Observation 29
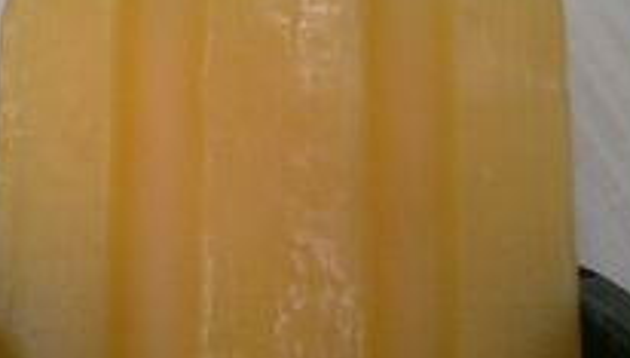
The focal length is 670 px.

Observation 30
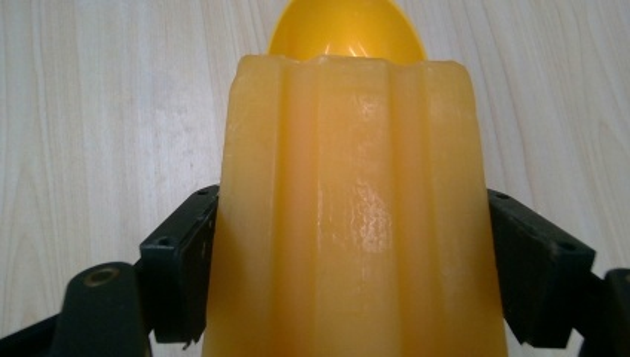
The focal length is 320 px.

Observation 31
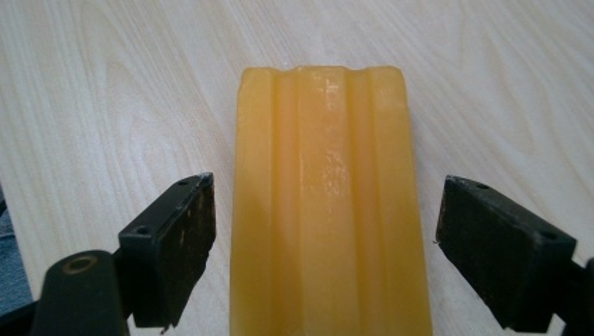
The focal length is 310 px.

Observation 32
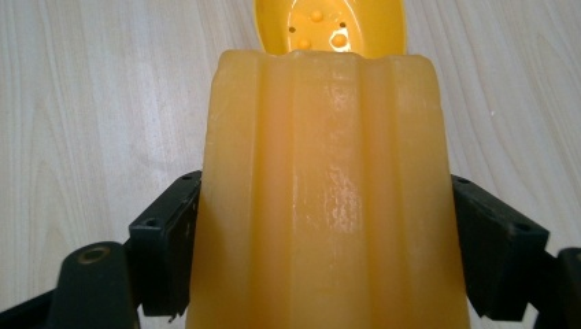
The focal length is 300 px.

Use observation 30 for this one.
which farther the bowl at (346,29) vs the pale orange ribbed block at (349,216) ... the bowl
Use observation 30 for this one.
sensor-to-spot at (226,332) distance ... 71 mm
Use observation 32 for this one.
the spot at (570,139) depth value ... 202 mm
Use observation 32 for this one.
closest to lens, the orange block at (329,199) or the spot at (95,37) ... the orange block at (329,199)
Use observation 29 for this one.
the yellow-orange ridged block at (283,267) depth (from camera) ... 67 mm
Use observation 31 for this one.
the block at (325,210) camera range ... 116 mm
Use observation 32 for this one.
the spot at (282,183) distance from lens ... 76 mm
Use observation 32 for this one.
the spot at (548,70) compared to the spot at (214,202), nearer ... the spot at (214,202)
